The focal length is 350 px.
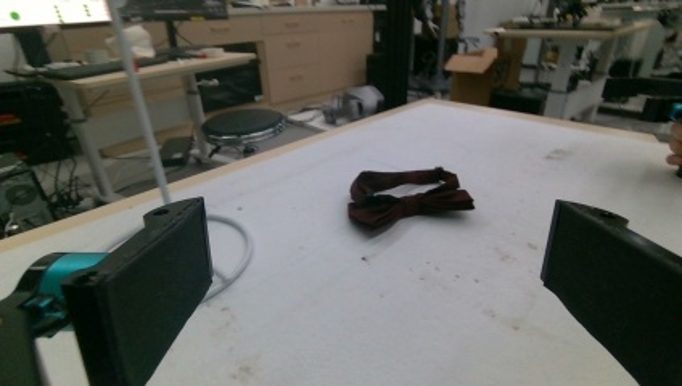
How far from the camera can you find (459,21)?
3.45 meters

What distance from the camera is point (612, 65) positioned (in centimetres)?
228.3

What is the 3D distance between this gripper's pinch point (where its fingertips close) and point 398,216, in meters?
0.23

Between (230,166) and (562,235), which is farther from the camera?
(230,166)

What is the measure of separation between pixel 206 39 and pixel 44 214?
1.51m

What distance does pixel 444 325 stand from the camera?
0.23 metres

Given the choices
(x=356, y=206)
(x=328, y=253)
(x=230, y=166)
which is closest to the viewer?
(x=328, y=253)

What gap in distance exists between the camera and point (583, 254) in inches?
3.19

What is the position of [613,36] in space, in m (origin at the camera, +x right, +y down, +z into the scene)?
(1.258, -0.726, 1.600)

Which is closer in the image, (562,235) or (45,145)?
(562,235)

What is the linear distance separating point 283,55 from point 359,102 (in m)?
0.75

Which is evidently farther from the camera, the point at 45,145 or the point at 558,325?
the point at 45,145

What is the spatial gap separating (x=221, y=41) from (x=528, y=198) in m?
2.51

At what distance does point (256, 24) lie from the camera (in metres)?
2.54

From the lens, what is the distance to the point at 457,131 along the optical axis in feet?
1.92

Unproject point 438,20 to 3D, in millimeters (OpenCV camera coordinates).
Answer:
(948, -1691, 3393)

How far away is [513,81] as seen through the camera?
7.786ft

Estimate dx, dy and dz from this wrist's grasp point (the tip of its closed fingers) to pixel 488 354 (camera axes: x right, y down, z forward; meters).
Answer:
(0.080, 0.091, 0.097)

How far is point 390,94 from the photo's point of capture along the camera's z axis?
260.4 cm

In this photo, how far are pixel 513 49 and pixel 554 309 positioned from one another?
2.45m

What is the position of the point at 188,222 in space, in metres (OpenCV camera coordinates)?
(-0.036, 0.007, 0.082)

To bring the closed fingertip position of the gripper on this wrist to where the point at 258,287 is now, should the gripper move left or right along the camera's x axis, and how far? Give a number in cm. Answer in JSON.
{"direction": "left", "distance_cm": 7.3}

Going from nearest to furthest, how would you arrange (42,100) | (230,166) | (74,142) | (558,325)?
(558,325), (230,166), (42,100), (74,142)

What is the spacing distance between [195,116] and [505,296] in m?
1.94

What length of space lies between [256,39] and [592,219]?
9.296ft

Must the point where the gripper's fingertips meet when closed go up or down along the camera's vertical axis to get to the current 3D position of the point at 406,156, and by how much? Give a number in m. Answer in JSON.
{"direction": "up", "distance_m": 0.059}

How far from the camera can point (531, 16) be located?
2.00 m
